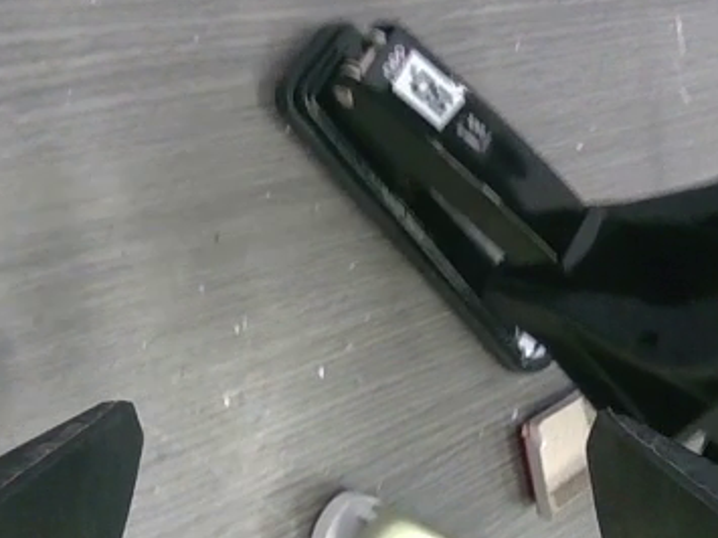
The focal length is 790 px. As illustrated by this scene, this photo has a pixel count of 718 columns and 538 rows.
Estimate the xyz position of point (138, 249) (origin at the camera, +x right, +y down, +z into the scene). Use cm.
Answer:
(-6.2, -0.5, 22.4)

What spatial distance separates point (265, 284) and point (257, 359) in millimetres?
23

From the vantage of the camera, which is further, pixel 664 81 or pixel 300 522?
pixel 664 81

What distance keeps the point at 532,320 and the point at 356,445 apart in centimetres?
7.3

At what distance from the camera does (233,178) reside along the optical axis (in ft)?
0.787

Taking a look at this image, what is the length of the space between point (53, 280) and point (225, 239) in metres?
0.051

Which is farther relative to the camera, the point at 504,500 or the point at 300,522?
the point at 504,500

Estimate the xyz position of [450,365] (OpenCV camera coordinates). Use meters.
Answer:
(0.034, 0.036, 0.293)

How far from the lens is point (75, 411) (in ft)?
0.708

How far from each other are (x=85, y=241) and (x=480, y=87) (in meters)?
0.154

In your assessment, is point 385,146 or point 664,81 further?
point 664,81

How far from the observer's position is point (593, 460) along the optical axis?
14.3 centimetres

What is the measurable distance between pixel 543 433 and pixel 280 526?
0.117 meters

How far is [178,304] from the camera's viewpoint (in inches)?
9.11

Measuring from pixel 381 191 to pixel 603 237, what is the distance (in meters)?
0.071

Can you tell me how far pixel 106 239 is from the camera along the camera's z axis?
0.219 meters

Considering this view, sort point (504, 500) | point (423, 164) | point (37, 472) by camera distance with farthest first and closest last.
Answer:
point (504, 500), point (423, 164), point (37, 472)

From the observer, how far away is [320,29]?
0.254m

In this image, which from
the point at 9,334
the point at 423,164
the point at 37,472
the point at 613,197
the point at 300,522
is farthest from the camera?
the point at 613,197

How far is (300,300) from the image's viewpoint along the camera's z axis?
255 millimetres

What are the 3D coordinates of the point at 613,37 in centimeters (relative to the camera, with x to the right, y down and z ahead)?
(10.7, -9.6, 33.7)

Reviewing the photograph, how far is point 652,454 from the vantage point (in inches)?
4.54

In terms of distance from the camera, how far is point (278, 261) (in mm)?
250
